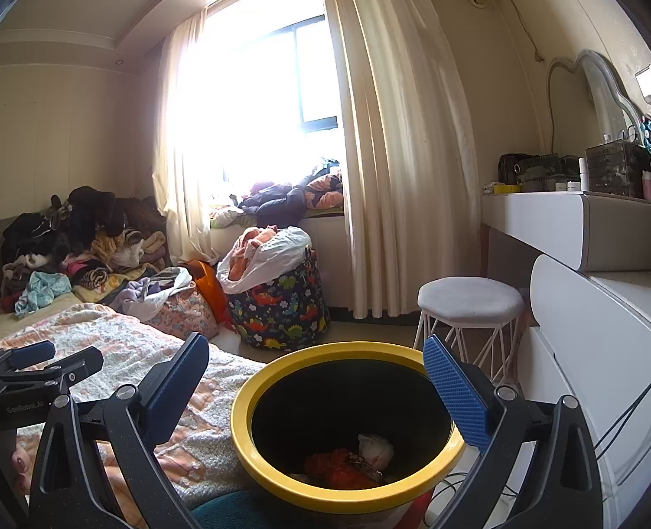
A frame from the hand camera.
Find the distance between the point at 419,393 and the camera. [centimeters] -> 32.5
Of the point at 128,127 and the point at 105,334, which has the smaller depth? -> point at 105,334
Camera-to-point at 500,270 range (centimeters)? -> 116.0
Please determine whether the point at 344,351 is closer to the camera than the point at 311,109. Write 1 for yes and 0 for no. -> 1
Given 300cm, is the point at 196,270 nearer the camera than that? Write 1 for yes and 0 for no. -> 1
